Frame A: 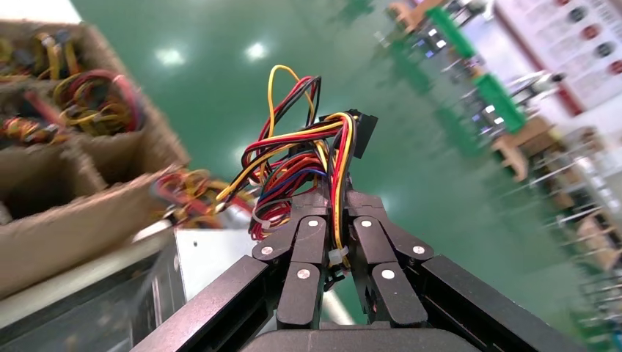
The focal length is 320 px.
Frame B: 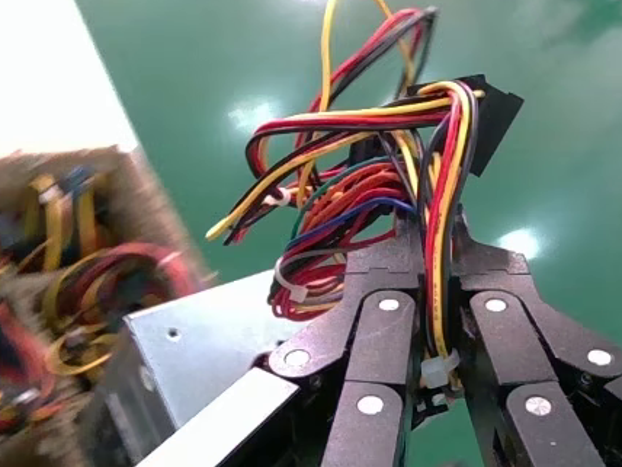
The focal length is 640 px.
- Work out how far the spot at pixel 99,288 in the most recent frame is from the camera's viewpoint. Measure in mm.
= 409
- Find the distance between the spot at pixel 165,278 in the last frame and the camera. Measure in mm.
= 420
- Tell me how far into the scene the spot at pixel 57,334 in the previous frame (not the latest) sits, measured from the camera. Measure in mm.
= 366
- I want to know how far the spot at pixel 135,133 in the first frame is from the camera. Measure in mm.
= 432
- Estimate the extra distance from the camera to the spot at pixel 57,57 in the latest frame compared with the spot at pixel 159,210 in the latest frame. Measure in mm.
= 389
